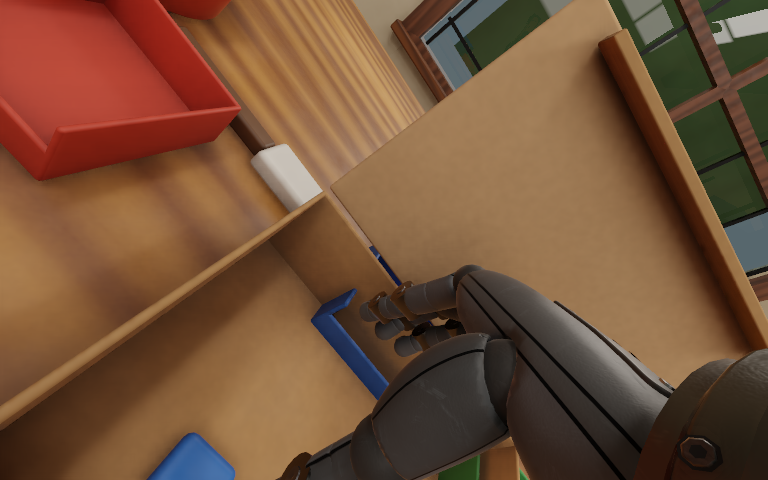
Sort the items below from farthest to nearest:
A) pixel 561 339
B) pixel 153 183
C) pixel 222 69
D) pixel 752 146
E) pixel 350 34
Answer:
pixel 752 146 > pixel 350 34 > pixel 222 69 > pixel 153 183 > pixel 561 339

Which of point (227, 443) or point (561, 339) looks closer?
point (561, 339)

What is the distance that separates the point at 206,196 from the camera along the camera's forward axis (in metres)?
0.197

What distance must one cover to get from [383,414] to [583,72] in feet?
0.514

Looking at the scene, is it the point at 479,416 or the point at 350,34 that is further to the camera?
the point at 350,34

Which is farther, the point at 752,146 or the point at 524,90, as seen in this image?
the point at 752,146

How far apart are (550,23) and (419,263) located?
0.129 meters

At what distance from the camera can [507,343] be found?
7.7 cm

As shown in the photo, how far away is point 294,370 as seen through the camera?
0.186 meters

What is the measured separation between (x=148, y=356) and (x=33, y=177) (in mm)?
88

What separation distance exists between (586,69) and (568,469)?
15.3 centimetres

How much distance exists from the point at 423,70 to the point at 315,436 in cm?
168.2

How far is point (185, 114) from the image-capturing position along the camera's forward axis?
0.167 m

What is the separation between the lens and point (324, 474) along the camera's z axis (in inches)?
3.54

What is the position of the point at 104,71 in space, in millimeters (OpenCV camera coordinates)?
(-152, -92, 179)

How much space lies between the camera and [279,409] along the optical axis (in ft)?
0.553

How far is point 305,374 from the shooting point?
0.624 ft

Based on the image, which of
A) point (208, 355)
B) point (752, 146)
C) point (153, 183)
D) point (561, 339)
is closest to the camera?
point (561, 339)

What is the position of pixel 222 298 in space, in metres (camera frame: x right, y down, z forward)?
(-0.085, 0.031, 0.172)

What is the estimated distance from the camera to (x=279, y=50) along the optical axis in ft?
1.153

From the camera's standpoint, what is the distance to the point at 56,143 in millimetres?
123

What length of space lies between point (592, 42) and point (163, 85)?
0.774 ft

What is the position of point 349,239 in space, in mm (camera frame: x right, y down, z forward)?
(-21, 0, 195)
